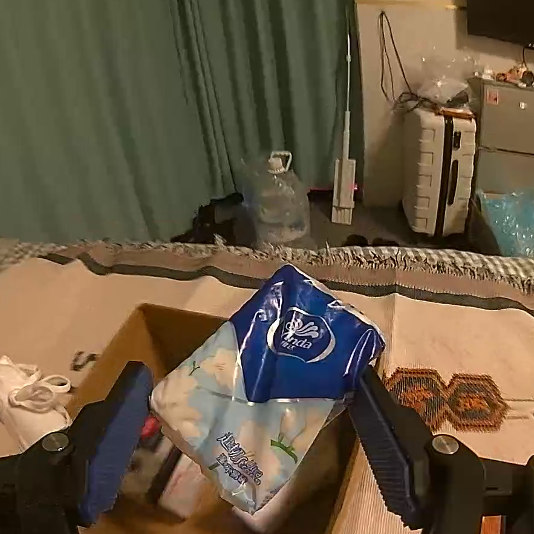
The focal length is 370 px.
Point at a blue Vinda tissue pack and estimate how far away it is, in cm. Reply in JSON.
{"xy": [245, 407], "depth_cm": 10.3}
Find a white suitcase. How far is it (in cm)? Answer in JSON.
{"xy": [437, 144], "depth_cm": 136.8}
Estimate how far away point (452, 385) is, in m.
0.33
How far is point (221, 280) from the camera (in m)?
0.49
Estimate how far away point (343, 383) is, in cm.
10.5
